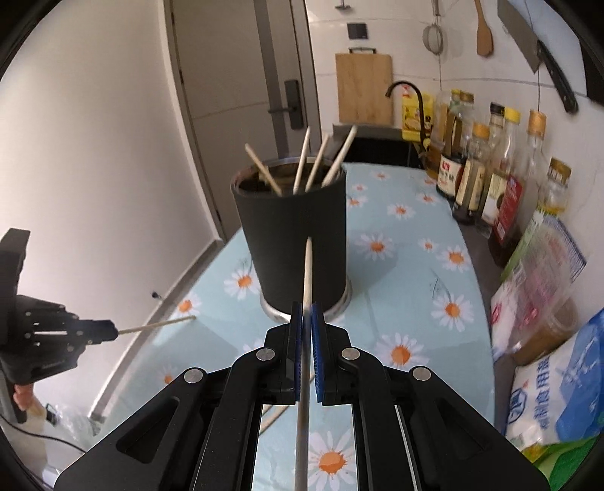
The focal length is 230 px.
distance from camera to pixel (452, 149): 39 cm.
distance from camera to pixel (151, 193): 123 cm.
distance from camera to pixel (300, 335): 9 cm.
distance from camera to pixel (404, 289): 29 cm.
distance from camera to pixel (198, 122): 124 cm.
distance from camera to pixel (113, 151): 88 cm.
